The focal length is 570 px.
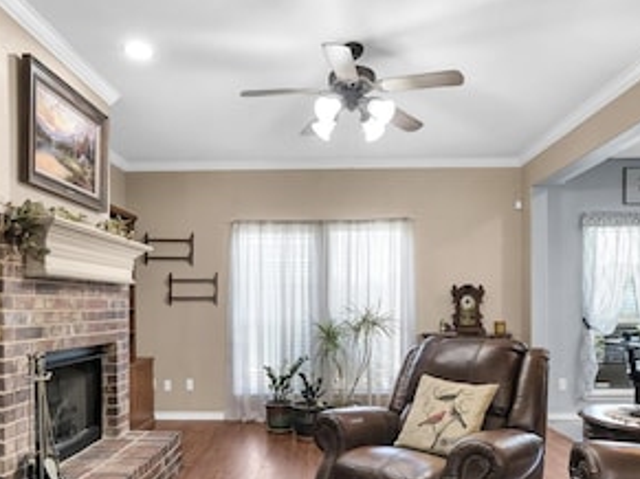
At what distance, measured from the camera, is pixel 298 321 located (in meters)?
5.40

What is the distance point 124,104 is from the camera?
13.1 feet

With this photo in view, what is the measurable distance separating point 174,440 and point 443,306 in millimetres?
2913

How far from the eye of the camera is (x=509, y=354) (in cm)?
290

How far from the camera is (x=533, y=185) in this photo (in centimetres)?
527

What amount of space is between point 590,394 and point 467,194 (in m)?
2.33

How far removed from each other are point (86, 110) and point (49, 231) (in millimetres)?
1072

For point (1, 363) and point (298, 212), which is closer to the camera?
point (1, 363)

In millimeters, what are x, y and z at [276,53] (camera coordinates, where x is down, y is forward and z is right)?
(-1018, 3233, -250)

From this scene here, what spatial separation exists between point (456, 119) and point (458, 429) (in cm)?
258

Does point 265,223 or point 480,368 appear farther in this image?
point 265,223

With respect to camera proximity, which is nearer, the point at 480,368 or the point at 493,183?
the point at 480,368

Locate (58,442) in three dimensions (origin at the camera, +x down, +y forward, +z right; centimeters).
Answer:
(113, 300, -145)

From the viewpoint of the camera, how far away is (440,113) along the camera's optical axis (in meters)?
4.31

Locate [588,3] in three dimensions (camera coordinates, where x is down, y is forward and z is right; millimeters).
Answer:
(-1079, 2761, 1234)

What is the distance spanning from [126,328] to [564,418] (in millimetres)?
4121

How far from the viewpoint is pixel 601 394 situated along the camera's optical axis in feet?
19.3

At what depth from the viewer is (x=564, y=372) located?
543 centimetres

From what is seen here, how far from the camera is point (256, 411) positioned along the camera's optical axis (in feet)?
17.5

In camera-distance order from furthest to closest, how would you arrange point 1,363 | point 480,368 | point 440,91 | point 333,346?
point 333,346 → point 440,91 → point 480,368 → point 1,363

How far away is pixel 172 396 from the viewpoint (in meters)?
5.37

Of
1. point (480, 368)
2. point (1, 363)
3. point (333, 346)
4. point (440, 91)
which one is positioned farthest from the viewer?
point (333, 346)

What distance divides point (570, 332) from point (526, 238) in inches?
42.1
